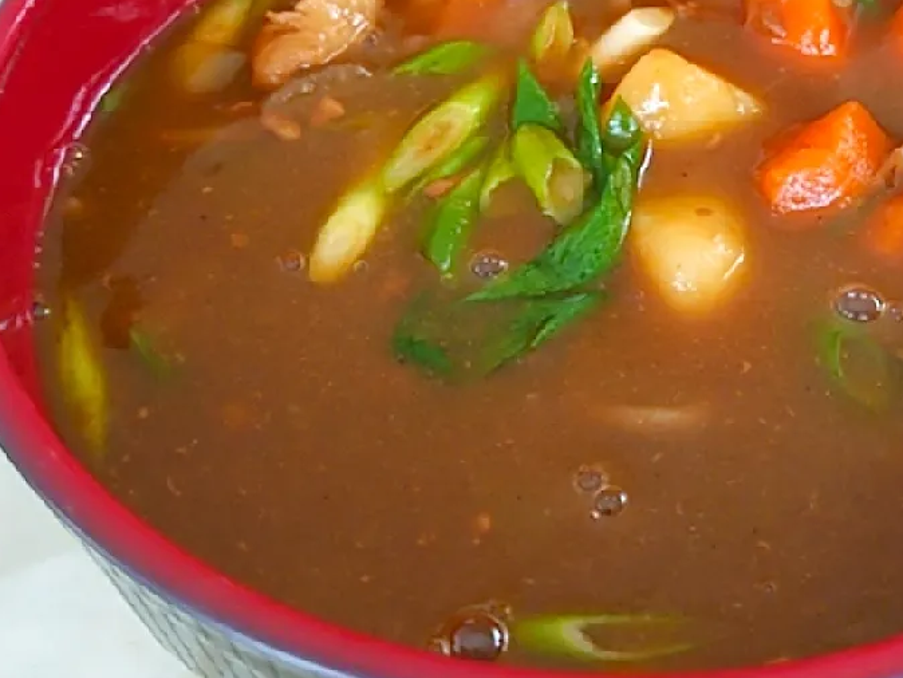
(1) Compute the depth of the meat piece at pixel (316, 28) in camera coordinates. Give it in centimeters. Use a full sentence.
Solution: The meat piece at pixel (316, 28) is at a depth of 35.2 cm.
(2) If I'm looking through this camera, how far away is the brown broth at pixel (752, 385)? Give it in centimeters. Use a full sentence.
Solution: The z-distance from the camera to the brown broth at pixel (752, 385) is 31.2 cm.
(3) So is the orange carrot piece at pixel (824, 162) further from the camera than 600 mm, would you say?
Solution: nope
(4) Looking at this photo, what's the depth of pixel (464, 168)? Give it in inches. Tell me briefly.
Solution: The z-distance from the camera to pixel (464, 168) is 13.4 in.
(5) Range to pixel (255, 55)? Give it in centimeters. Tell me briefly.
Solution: The distance from the camera to pixel (255, 55) is 35.1 cm.
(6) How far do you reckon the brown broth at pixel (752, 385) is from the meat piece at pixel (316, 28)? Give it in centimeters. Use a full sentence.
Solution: Going straight from the brown broth at pixel (752, 385) to the meat piece at pixel (316, 28) covers 8.5 cm.
